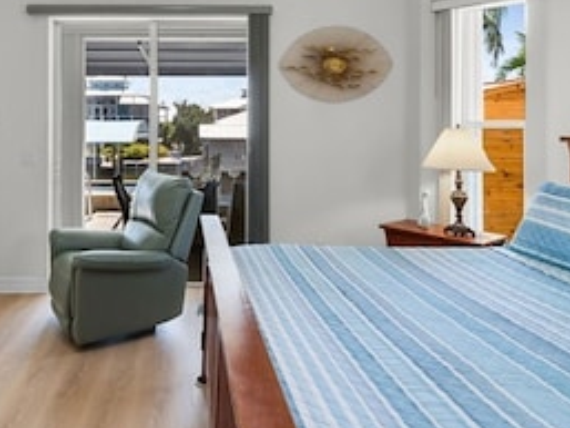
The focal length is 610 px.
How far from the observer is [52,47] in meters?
4.46

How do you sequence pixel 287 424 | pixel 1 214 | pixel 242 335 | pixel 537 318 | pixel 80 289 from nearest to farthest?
pixel 287 424, pixel 242 335, pixel 537 318, pixel 80 289, pixel 1 214

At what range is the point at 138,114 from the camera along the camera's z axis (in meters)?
4.94

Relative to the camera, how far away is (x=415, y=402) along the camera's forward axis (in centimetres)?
156

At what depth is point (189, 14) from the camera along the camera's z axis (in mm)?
4453

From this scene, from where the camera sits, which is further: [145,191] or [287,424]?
[145,191]

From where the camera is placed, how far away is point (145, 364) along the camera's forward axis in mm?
3350

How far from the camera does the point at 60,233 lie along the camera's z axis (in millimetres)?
3895

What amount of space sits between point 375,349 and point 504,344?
386mm

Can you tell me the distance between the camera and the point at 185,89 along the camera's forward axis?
493cm

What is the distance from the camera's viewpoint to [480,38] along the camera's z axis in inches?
174

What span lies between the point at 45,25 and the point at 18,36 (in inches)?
8.8

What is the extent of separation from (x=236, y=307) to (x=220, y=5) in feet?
10.2

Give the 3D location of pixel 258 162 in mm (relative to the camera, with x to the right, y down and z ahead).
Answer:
(-233, -409, 4670)

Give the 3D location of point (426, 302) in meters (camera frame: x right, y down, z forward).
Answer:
(0.48, 0.30, 2.37)

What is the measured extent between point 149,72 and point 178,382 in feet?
8.70

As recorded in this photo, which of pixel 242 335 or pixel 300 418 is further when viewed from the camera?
pixel 242 335

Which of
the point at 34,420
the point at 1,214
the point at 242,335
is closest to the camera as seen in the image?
the point at 242,335

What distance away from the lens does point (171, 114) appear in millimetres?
4947

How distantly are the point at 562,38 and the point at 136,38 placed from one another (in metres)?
3.07

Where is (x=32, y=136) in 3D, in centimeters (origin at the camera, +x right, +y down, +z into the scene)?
(-196, -59, 441)

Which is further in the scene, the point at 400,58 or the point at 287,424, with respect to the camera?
the point at 400,58

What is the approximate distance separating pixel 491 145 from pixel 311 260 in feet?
7.00
